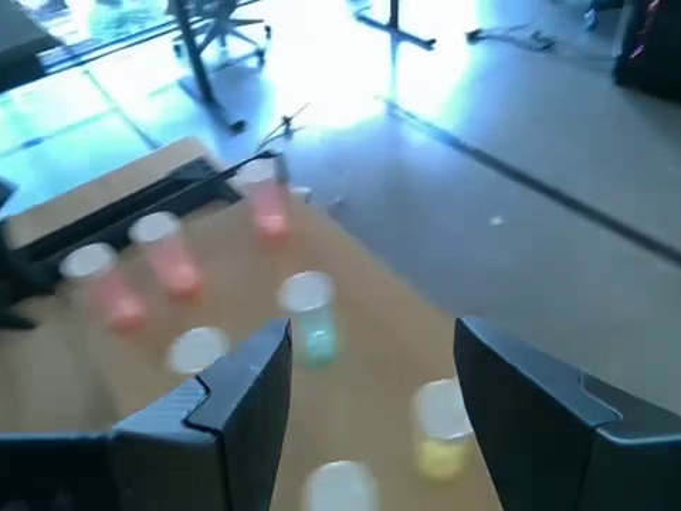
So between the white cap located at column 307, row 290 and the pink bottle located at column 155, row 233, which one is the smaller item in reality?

white cap

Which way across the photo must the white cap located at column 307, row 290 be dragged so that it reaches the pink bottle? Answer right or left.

left

